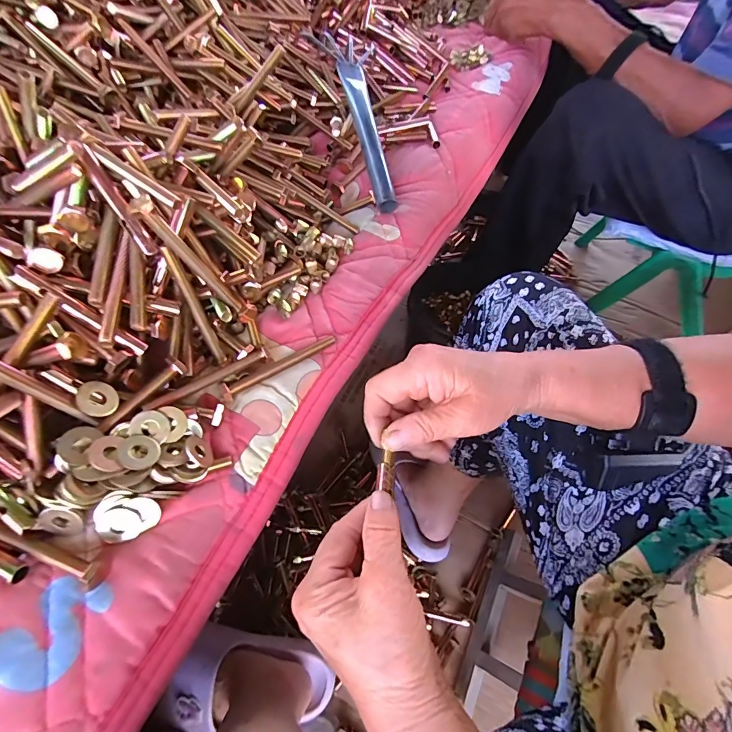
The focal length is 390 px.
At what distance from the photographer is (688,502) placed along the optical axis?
0.32 m

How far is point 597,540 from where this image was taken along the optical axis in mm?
342

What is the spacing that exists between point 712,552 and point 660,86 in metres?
0.61

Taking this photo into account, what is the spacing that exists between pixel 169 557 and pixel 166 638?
4.4cm

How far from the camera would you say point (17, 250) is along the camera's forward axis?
0.24m

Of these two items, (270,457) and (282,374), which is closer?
(270,457)

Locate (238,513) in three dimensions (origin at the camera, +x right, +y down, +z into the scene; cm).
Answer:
(-9.0, 10.4, 27.9)

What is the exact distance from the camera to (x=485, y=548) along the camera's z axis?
26.69 inches

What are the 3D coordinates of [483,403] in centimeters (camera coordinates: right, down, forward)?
(7.1, 2.2, 23.8)

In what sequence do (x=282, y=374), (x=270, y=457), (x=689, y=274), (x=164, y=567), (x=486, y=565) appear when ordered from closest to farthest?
1. (x=164, y=567)
2. (x=270, y=457)
3. (x=282, y=374)
4. (x=486, y=565)
5. (x=689, y=274)

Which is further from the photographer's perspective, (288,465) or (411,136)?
(411,136)

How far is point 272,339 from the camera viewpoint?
0.35 meters

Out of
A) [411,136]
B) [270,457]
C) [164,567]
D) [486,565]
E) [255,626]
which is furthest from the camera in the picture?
[486,565]

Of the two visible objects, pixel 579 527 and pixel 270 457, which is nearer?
pixel 270 457

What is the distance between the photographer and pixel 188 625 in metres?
0.24

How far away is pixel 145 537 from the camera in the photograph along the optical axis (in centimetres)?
25.6

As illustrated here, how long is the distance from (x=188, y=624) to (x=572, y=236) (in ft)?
4.13

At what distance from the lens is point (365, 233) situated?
43.1 centimetres

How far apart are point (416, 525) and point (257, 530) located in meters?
0.41

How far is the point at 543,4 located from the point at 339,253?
50.6 cm

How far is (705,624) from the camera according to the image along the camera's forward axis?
22.1 cm

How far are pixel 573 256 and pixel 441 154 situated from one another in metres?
0.78

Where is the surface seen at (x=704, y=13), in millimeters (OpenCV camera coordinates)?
(521, -542, 607)
